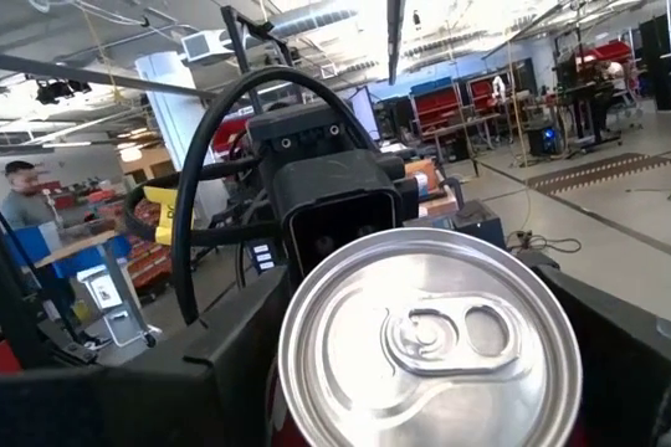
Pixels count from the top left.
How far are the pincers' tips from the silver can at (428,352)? about 4.0 centimeters
